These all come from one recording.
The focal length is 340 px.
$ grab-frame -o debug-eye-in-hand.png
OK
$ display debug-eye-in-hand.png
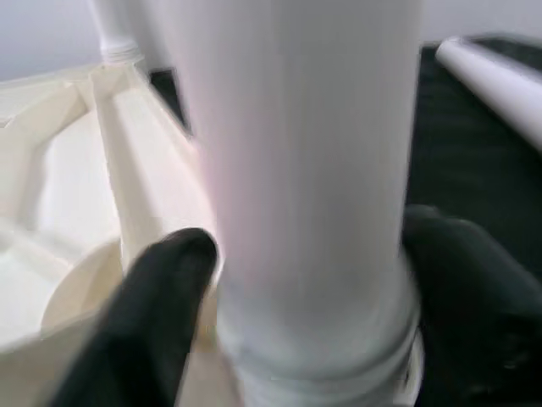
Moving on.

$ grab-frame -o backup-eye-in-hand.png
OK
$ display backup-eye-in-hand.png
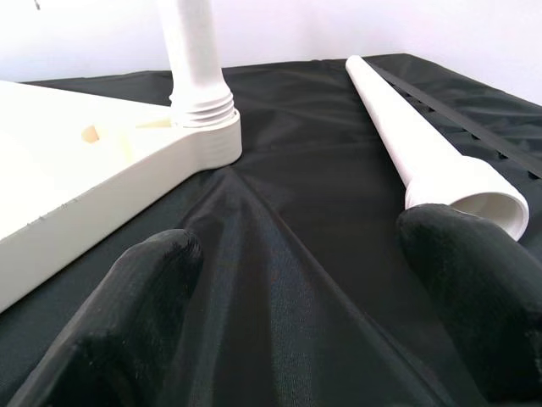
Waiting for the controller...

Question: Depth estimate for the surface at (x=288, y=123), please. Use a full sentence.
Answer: As far as I can tell, the surface at (x=288, y=123) is 14 inches from the camera.

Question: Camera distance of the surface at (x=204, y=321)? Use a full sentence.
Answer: From where the picture was taken, the surface at (x=204, y=321) is about 6 inches away.

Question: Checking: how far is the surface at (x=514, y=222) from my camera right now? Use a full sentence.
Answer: From the viewpoint of this photo, the surface at (x=514, y=222) is 7 inches away.

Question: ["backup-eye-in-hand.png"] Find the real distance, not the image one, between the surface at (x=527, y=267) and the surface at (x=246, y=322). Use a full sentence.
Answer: The straight-line distance between the surface at (x=527, y=267) and the surface at (x=246, y=322) is 5 inches.

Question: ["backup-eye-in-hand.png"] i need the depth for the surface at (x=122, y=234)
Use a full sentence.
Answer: The camera is separated from the surface at (x=122, y=234) by 9 inches.

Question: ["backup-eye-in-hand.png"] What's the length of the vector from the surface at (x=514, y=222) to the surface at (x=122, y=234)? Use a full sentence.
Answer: The real-world distance between the surface at (x=514, y=222) and the surface at (x=122, y=234) is approximately 9 inches.

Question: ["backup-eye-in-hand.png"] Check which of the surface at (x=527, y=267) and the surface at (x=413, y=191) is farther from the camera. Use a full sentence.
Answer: Measured from the camera, the farther of the surface at (x=527, y=267) and the surface at (x=413, y=191) is the surface at (x=413, y=191).

